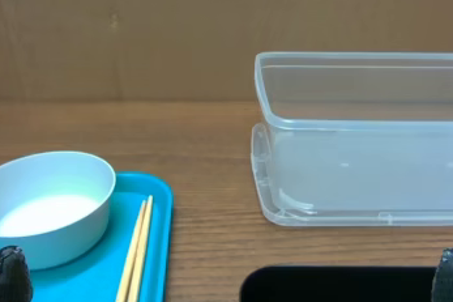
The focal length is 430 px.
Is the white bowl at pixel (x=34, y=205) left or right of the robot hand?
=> left
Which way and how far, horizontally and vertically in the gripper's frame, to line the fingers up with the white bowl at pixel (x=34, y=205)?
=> 18.4 cm left / 17.0 cm down
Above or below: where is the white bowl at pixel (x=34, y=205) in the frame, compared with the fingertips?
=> above
